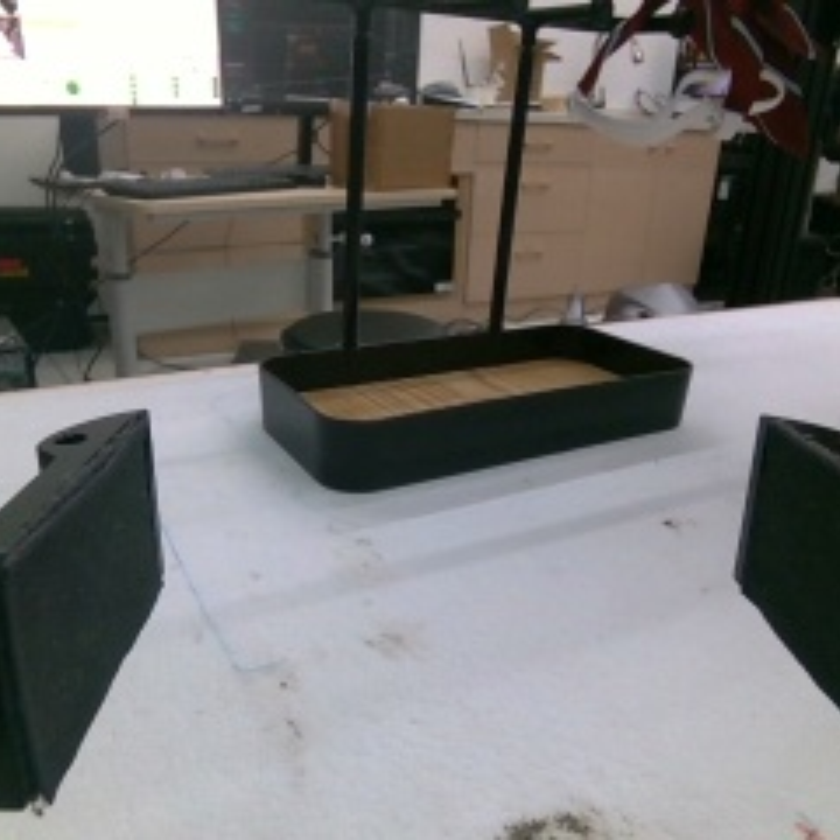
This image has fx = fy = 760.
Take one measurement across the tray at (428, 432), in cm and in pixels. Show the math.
True span ≈ 20.2 cm
Edge pixels: (264, 430), (688, 381)
Span in pixels = √((688 − 264)² + (430 − 381)²) = 427 px
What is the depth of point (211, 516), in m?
0.280
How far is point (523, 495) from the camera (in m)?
0.301
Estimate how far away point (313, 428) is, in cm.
30.2
